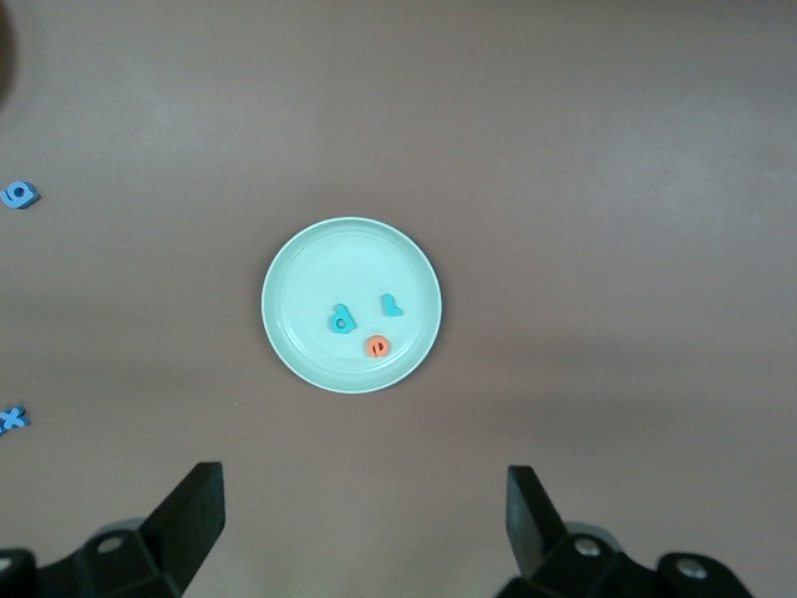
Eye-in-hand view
**Question:** does the gripper's pointing line pass within 3 centimeters of the mint-green plate at (346, 262)
Format: JSON
**Answer:** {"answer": false}

**Question:** Report the distance the mint-green plate at (346, 262) lies ahead of the fingertips along the gripper's heading. Measure in cm. Format: JSON
**Answer:** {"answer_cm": 38.9}

